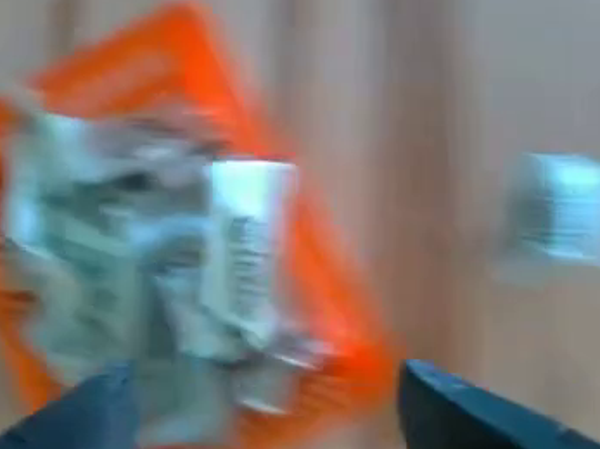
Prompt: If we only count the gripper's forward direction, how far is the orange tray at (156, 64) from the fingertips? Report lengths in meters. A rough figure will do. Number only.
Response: 0.18

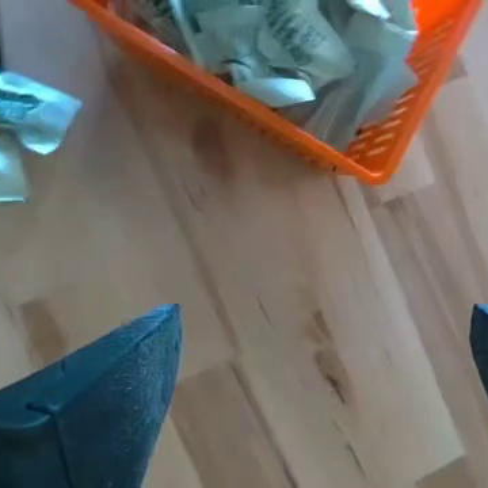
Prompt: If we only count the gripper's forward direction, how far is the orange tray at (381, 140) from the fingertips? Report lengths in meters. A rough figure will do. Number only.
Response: 0.11

